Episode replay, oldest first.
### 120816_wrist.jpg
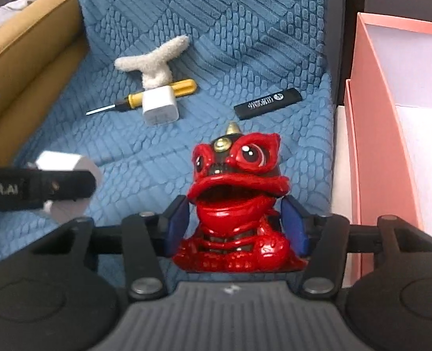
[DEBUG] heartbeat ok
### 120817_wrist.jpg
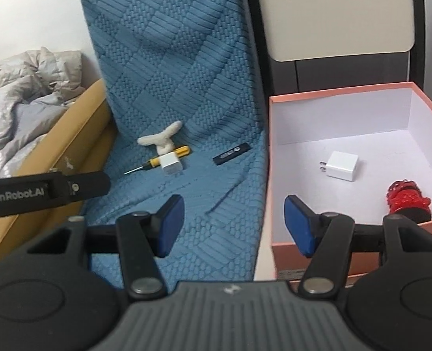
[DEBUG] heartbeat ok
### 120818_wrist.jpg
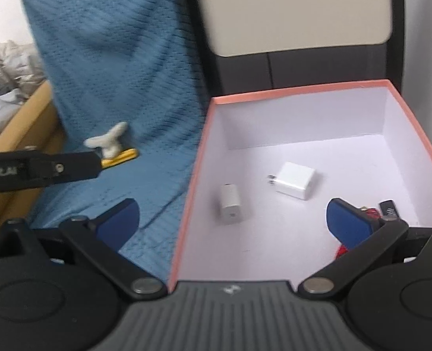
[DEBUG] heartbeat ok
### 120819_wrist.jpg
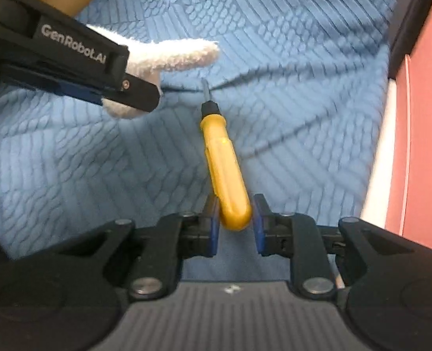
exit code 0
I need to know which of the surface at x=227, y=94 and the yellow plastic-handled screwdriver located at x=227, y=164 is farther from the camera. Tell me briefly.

The surface at x=227, y=94, by depth.

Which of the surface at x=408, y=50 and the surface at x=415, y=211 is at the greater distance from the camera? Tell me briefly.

The surface at x=408, y=50 is deeper.

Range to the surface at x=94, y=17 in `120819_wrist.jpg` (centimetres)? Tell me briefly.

I'd estimate 30.6 cm.

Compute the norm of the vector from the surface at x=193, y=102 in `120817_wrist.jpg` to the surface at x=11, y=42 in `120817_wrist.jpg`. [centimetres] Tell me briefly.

Straight line: 106.3 cm.

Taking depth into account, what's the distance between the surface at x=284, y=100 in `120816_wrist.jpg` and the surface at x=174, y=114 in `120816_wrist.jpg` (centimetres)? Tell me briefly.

About 13.5 cm apart.

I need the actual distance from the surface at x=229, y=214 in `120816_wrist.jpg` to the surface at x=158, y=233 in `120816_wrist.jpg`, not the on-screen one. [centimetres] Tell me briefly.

Roughly 3.6 cm in a straight line.

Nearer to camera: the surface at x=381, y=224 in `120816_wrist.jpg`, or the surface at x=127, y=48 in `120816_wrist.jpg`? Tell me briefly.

The closer one is the surface at x=381, y=224 in `120816_wrist.jpg`.

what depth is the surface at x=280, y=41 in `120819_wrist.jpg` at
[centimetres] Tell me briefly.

Roughly 31.1 cm.

